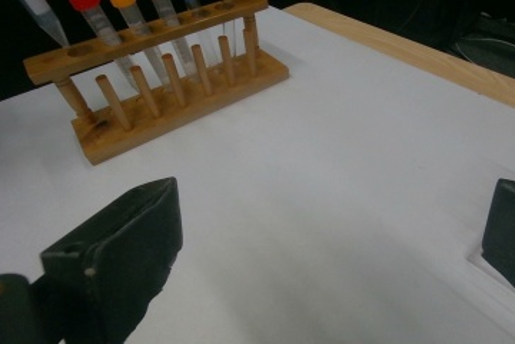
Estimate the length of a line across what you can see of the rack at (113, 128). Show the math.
Physical size ≈ 9.1 cm
Edge pixels: (146, 36), (175, 128)
Size in pixels = √((175 - 146)² + (128 - 36)²) = 96 px
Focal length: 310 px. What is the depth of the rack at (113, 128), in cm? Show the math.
Distance = focal length · physical size / size in pixels = 310 · 9.1 / 96 = 29.4 cm
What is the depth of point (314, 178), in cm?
28.5
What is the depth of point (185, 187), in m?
0.28
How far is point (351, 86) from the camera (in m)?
0.38
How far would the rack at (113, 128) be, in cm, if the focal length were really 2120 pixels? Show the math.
Distance = focal length · physical size / size in pixels = 2120 · 9.1 / 96 = 201.0 cm
